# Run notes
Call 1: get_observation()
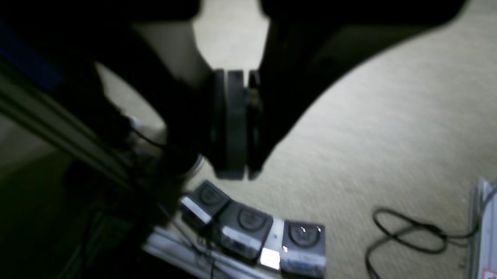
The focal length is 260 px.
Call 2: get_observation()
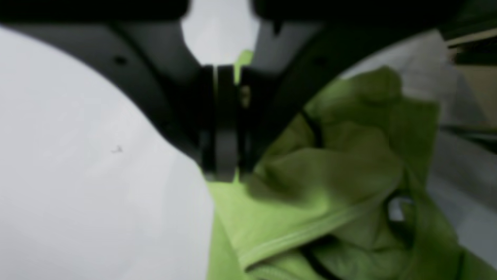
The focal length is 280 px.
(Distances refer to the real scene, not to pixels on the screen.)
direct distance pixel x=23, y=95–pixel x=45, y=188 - 65 millimeters
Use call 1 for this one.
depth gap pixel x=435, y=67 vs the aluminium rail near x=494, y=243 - 304 millimeters
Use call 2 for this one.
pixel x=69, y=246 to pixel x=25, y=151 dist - 73 millimeters
